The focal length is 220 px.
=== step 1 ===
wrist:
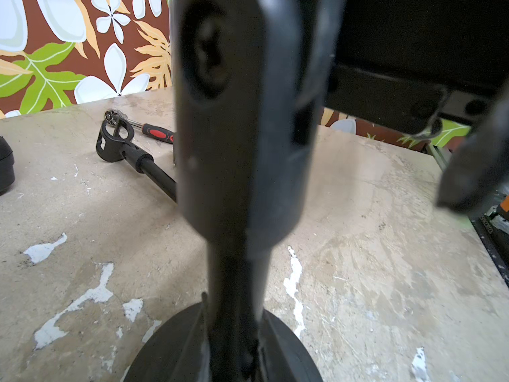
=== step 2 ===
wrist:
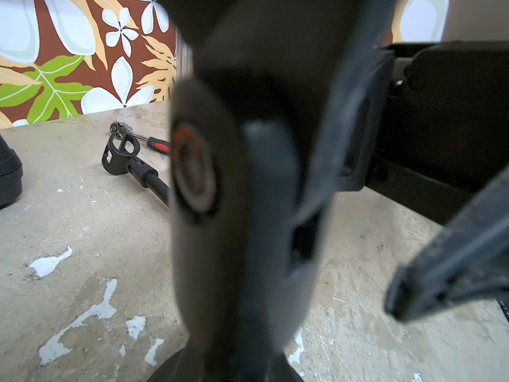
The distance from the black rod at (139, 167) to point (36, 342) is 17.6 centimetres.
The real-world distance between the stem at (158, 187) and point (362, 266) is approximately 24.0 centimetres.
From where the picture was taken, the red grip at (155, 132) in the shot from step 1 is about 35.8 centimetres away.
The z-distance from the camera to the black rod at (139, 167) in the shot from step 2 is 26.2 centimetres.
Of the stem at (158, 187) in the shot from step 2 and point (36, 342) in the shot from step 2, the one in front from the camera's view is point (36, 342) in the shot from step 2.
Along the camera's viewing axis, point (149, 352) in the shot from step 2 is 14.4 centimetres out.
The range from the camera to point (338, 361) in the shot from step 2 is 16.9 centimetres.
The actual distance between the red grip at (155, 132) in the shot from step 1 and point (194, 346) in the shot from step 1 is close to 35.4 centimetres.
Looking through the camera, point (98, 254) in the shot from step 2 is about 19.3 centimetres away.
